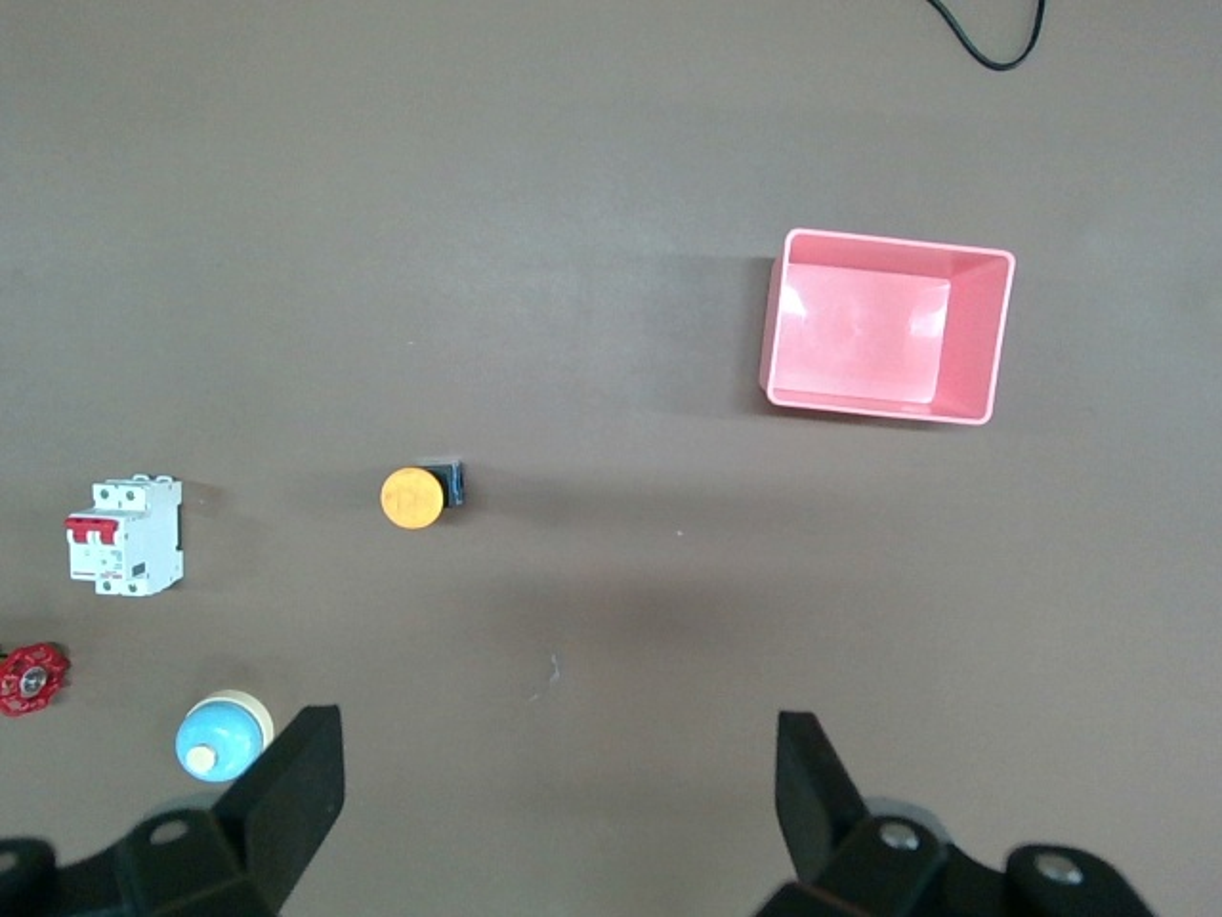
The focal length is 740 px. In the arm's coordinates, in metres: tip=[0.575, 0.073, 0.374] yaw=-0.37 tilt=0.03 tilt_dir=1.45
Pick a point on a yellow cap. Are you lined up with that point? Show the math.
Yellow cap: pixel (413, 497)
Spot straight below the gripper: (600, 497)
Gap right in the picture: about -0.115 m
Gap up in the picture: about 0.012 m
Picture right, in the arm's axes = (cos(yaw), sin(yaw)) = (cos(-0.37), sin(-0.37)) = (0.932, -0.362)
Picture up, in the arm's axes = (-sin(yaw), cos(yaw)) = (0.362, 0.932)
Move = gap right * picture right + gap up * picture up = -0.115 * (0.932, -0.362) + 0.012 * (0.362, 0.932) = (-0.103, 0.053) m
New position = tip + move = (0.575, 0.073) + (-0.103, 0.053) = (0.472, 0.126) m
Length of the move = sqrt((-0.103)^2 + 0.053^2) = 0.116 m
Lined up (within 0.02 m)? 0.116 >= 0.02, so no
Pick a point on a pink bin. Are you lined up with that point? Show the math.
Pink bin: pixel (884, 325)
Spot straight below the gripper: (600, 497)
Gap right in the picture: about 0.205 m
Gap up in the picture: about 0.122 m
Picture right, in the arm's axes = (cos(yaw), sin(yaw)) = (cos(-0.37), sin(-0.37)) = (0.932, -0.362)
Picture up, in the arm's axes = (-sin(yaw), cos(yaw)) = (0.362, 0.932)
Move = gap right * picture right + gap up * picture up = 0.205 * (0.932, -0.362) + 0.122 * (0.362, 0.932) = (0.235, 0.039) m
New position = tip + move = (0.575, 0.073) + (0.235, 0.039) = (0.810, 0.112) m
Length of the move = sqrt(0.235^2 + 0.039^2) = 0.238 m
Lined up (within 0.02 m)? 0.238 >= 0.02, so no
